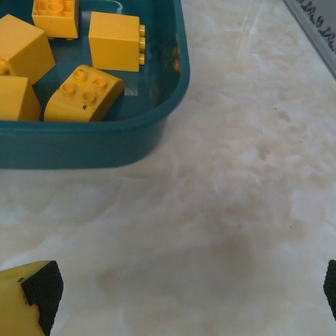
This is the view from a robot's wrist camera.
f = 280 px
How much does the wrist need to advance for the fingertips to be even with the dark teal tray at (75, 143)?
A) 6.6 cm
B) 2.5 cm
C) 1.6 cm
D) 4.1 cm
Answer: A) 6.6 cm
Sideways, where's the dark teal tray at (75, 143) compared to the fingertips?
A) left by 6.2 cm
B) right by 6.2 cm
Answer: A) left by 6.2 cm
